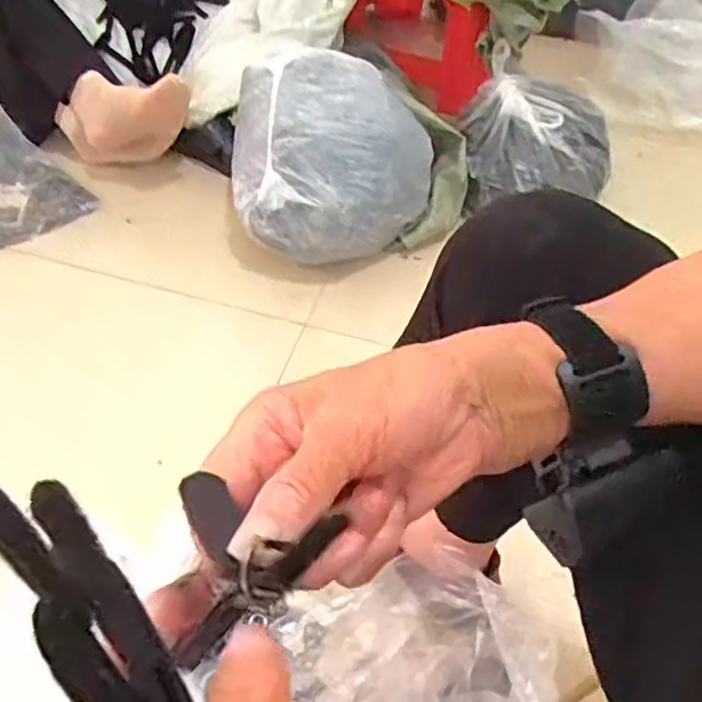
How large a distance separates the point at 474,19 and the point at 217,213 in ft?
1.692

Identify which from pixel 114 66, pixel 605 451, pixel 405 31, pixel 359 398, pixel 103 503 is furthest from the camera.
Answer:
pixel 405 31

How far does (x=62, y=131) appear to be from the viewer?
3.903 feet

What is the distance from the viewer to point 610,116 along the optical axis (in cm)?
120.1

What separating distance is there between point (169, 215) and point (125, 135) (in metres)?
0.137

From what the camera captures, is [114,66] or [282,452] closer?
[282,452]

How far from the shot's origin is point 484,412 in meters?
0.265

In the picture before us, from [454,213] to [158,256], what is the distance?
0.445 m

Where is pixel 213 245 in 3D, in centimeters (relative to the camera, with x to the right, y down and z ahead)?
(-20.6, -15.8, 103.2)

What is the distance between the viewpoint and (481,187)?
1047mm

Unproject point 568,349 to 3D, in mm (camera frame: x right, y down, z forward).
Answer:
(89, -1, 282)

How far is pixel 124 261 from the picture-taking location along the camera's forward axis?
101.8 cm

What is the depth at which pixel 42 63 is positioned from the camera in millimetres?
1142

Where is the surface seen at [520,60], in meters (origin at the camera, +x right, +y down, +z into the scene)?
(0.288, -0.496, 1.177)

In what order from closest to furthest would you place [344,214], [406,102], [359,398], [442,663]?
1. [359,398]
2. [442,663]
3. [344,214]
4. [406,102]

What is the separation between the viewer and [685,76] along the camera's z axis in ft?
3.761

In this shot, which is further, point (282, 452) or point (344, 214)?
point (344, 214)

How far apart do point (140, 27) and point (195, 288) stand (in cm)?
59.0

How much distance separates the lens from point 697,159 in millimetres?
1191

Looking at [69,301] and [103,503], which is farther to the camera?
[69,301]

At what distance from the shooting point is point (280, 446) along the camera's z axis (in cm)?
25.1

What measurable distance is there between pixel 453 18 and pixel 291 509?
1.104m
